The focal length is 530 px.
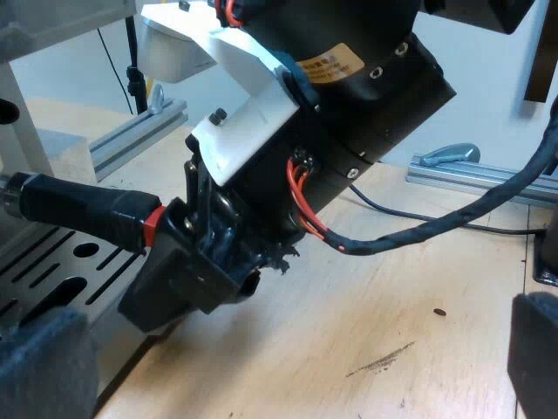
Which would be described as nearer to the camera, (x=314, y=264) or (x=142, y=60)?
(x=142, y=60)

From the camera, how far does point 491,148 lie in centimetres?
106.4

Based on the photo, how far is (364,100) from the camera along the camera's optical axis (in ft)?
0.683

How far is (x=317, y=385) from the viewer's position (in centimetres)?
37.6

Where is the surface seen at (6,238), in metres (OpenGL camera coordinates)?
(-0.215, -0.012, -0.410)

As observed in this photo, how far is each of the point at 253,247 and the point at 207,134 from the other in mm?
56

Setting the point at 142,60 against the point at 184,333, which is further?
the point at 184,333

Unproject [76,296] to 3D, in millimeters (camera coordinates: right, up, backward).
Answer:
(-147, -52, -374)

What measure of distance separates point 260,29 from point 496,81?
0.922 metres

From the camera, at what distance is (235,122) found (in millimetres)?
234

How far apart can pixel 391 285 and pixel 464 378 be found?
10.8cm

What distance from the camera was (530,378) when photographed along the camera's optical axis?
11.2cm

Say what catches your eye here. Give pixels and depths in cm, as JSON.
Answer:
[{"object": "handle", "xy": [78, 205], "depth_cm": 27.7}, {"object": "drip tray", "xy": [52, 265], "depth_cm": 39.3}, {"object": "wooden tabletop", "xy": [375, 301], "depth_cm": 45.2}]

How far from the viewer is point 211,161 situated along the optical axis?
0.773 feet

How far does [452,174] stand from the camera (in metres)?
0.612

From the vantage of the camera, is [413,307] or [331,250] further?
[331,250]

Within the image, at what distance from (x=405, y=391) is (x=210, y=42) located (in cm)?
27.3

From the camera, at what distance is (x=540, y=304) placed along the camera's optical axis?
110 mm
